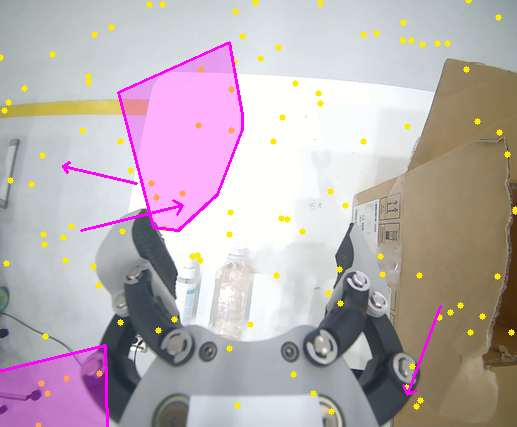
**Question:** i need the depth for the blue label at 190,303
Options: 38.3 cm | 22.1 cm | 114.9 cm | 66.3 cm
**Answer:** 38.3 cm

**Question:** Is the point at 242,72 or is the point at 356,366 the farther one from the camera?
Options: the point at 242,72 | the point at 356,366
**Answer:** the point at 242,72

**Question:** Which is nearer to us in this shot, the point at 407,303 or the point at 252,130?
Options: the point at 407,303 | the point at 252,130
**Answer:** the point at 407,303

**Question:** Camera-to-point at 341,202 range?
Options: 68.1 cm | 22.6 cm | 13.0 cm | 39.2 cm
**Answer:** 39.2 cm

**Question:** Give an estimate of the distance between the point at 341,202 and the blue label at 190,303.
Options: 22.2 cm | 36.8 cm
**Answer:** 36.8 cm

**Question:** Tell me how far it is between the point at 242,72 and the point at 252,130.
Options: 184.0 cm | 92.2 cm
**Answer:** 92.2 cm

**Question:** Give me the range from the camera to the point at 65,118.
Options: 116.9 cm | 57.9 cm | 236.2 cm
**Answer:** 116.9 cm

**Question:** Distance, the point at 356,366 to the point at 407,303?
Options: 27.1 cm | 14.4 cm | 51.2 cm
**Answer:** 27.1 cm

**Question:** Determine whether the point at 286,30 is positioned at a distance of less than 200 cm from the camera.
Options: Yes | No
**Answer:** Yes

